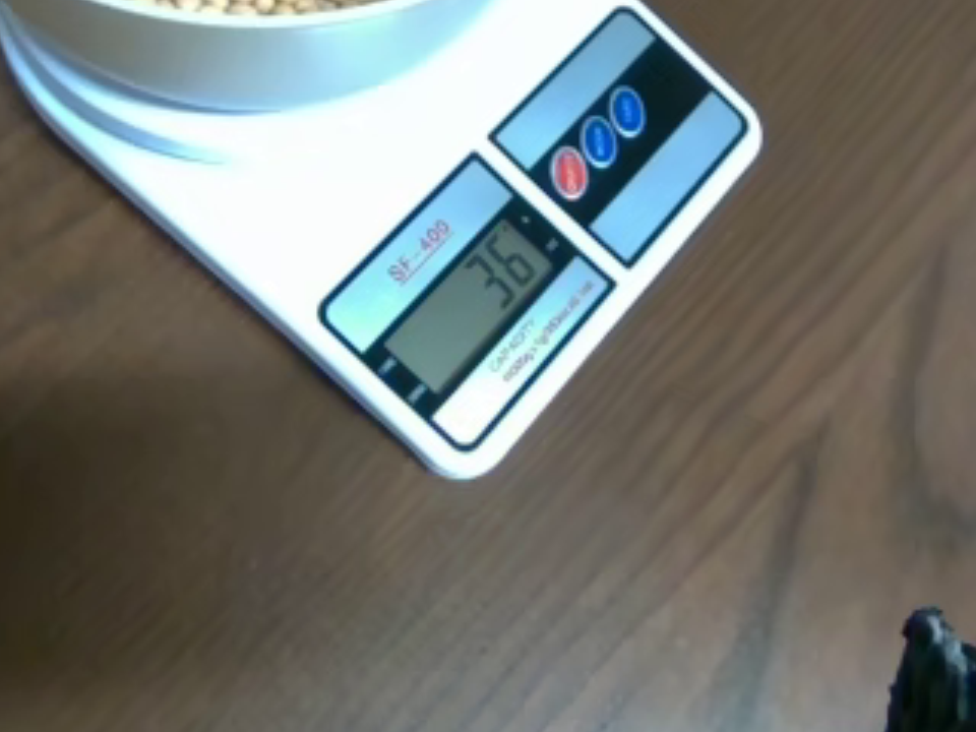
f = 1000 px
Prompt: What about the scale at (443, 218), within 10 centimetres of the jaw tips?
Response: nope

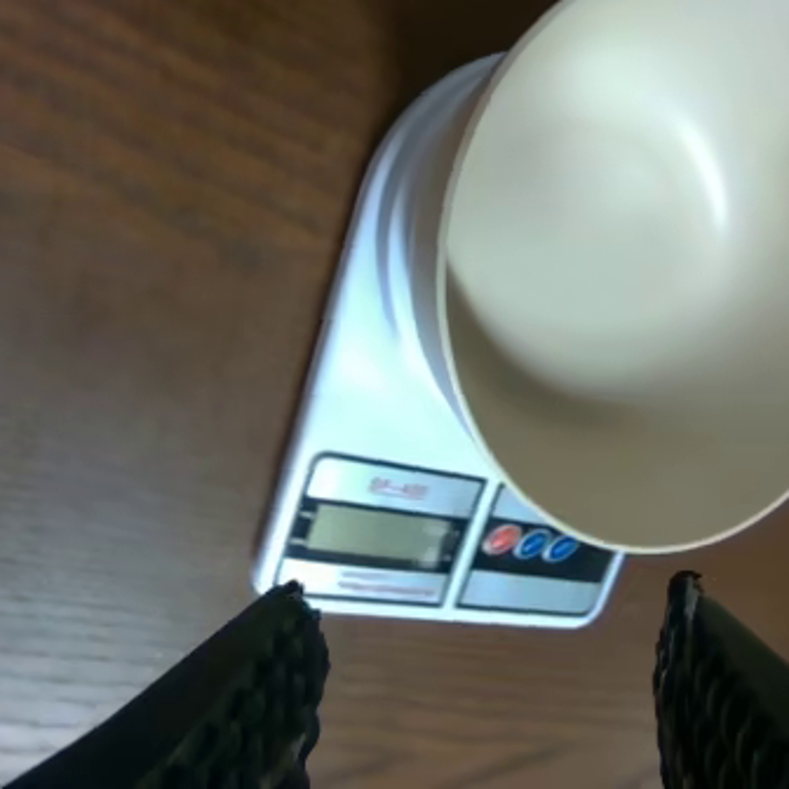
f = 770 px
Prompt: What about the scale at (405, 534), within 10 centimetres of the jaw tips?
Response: nope

